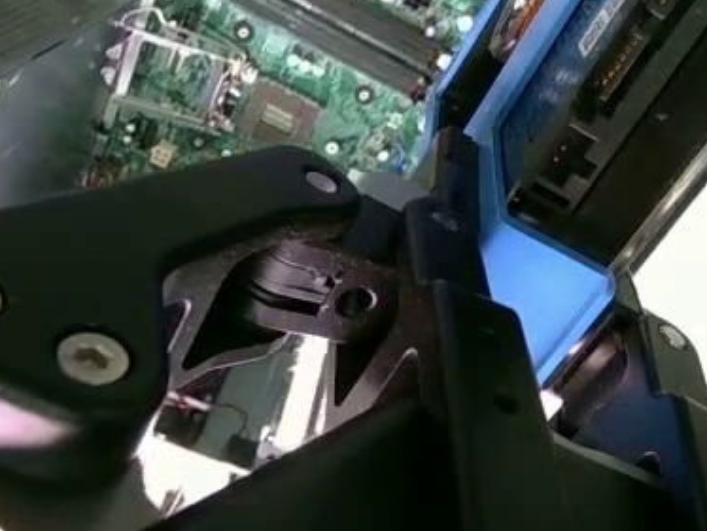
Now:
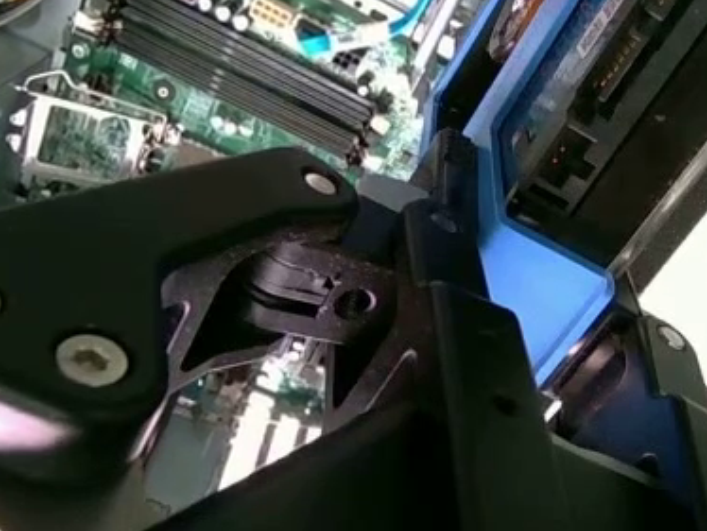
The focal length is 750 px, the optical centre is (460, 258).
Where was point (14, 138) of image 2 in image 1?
[108, 71]
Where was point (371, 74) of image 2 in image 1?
[437, 17]
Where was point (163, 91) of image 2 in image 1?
[243, 32]
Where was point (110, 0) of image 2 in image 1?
out of view
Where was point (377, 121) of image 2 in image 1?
[442, 60]
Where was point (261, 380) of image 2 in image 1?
hidden
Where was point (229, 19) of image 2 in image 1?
out of view
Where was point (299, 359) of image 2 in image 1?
hidden
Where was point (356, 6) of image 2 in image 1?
out of view
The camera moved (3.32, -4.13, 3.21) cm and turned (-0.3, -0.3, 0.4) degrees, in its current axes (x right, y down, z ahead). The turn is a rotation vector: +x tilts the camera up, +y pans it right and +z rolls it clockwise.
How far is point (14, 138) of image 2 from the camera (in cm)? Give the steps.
Same point in image 1: (108, 71)
Lens distortion: small
Corrected for the turn = (108, 71) rotated by (0.3, 0.3, -0.4) degrees = (111, 70)
Parallax in x = 111 - 14 = 97 px
Pixels from centre = 111 - 460 = -349 px
Depth = (focal length * move right - pixels from centre * move ahead) / parallax = (750 * 3.32 - (-349) * 3.21) / 97 = (2490 - (-1120.29)) / 97 = 3610.29 / 97 = 37.2 cm
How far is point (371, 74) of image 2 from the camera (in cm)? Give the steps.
Same point in image 1: (437, 17)
Lens distortion: small
Corrected for the turn = (437, 17) rotated by (0.3, 0.3, -0.4) degrees = (439, 13)
Parallax in x = 439 - 371 = 68 px
Pixels from centre = 439 - 460 = -21 px
Depth = (focal length * move right - pixels from centre * move ahead) / parallax = (750 * 3.32 - (-21) * 3.21) / 68 = (2490 - (-67.41)) / 68 = 2557.41 / 68 = 37.6 cm
